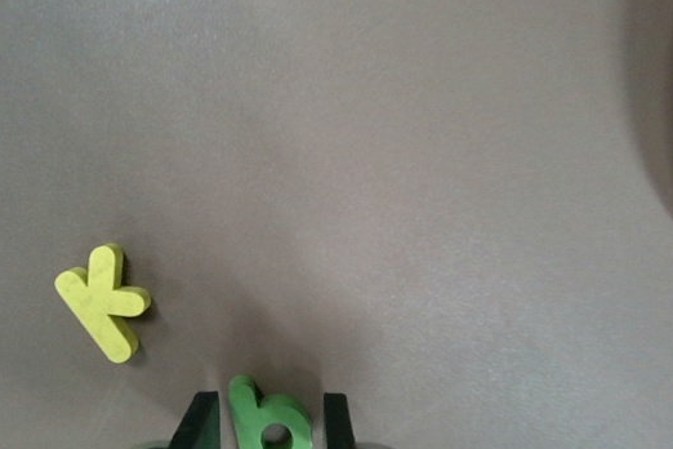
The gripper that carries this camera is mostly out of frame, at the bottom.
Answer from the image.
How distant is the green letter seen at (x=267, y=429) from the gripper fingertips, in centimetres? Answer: About 0.4 centimeters
